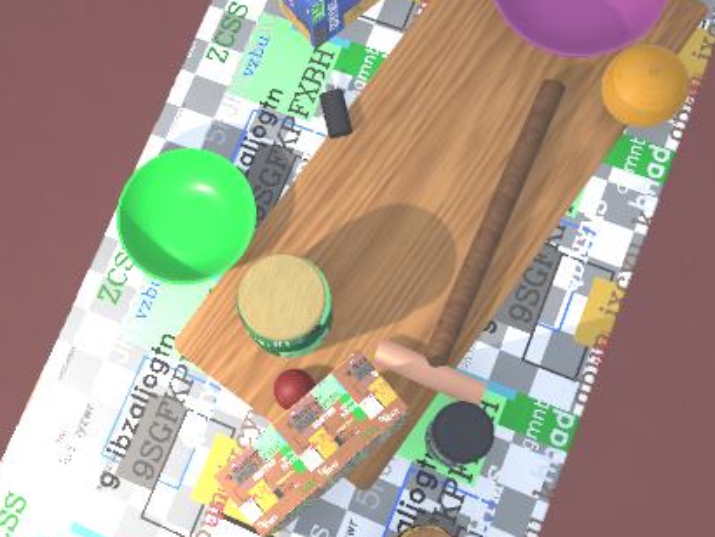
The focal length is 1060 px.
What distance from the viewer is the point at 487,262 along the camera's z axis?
107.7 cm

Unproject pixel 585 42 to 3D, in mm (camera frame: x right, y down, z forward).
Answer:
(236, -237, 1136)

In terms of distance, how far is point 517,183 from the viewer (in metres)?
1.09

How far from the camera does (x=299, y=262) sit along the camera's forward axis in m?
0.99

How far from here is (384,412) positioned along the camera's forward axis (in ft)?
2.83

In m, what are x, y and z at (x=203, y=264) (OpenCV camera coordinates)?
(-0.160, -0.004, 1.092)

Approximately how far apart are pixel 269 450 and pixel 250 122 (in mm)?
414

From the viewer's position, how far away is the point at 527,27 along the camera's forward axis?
113.8 cm

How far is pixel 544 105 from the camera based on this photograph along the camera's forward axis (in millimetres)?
1107

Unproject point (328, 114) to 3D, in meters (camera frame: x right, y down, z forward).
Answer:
(-0.030, -0.163, 1.117)

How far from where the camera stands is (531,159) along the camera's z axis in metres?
1.10

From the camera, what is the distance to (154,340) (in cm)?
108.5

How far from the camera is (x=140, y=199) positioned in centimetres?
109.3
